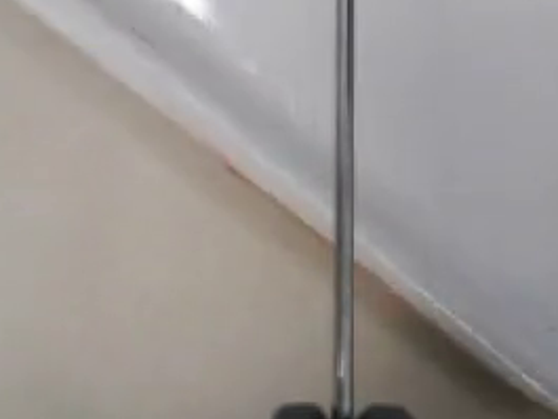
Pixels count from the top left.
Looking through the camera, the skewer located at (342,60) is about 190 mm away.
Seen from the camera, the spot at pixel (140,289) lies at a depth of 169 mm.
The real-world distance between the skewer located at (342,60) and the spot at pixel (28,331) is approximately 74 mm.
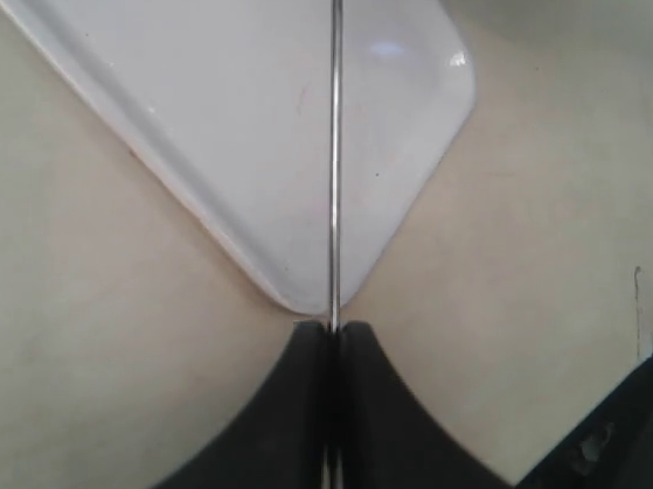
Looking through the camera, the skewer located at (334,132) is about 255 mm away.
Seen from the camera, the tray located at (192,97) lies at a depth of 212 mm.
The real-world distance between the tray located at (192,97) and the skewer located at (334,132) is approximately 69 mm.
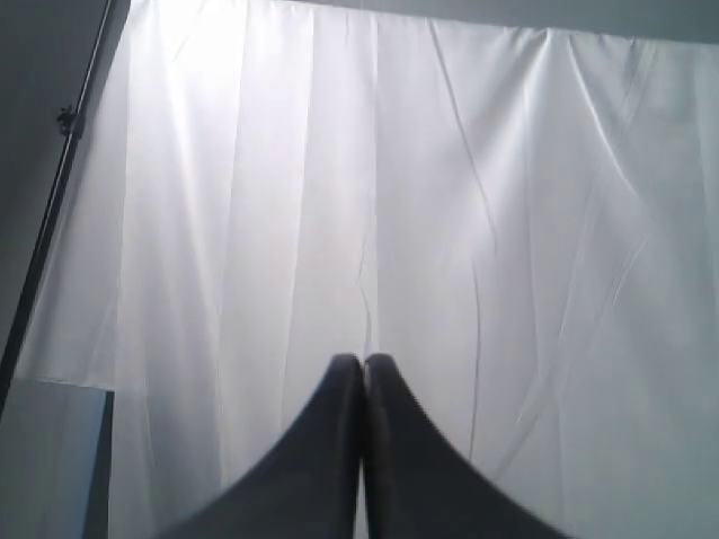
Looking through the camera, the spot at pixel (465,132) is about 943 mm away.
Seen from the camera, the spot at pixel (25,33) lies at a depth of 922 mm.
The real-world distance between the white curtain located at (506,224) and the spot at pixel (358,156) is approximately 264 mm.
